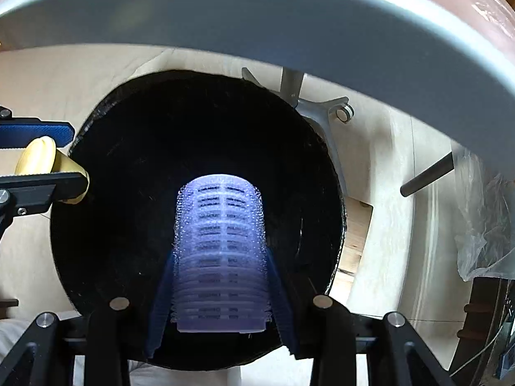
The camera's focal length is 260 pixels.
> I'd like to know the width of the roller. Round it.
0.04 m
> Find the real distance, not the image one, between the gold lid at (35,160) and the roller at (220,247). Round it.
0.10 m
